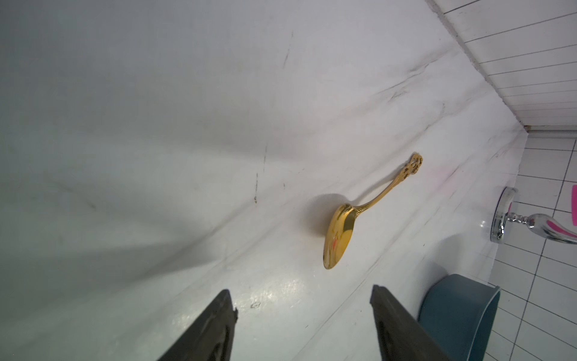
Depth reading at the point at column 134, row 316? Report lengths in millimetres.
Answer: 90 millimetres
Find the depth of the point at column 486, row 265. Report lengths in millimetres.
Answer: 593 millimetres
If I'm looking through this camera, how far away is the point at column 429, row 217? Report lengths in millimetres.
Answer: 270 millimetres
